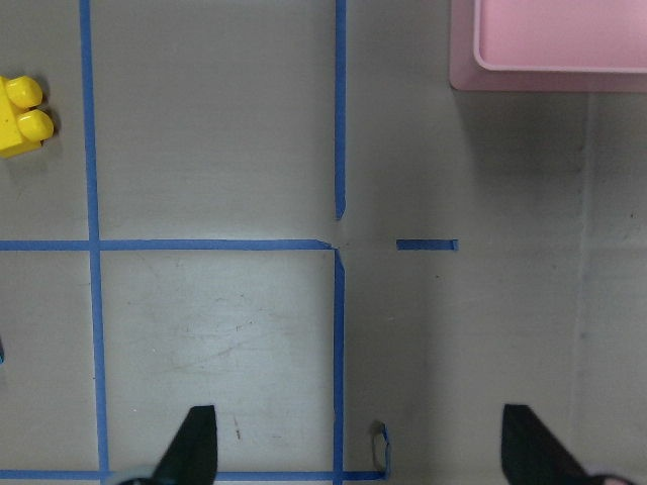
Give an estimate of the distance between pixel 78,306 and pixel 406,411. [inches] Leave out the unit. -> 13.6
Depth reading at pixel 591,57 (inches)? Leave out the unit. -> 17.3
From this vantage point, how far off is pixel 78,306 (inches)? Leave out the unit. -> 18.3
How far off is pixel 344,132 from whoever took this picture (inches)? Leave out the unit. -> 17.7
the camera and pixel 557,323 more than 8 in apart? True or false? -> true
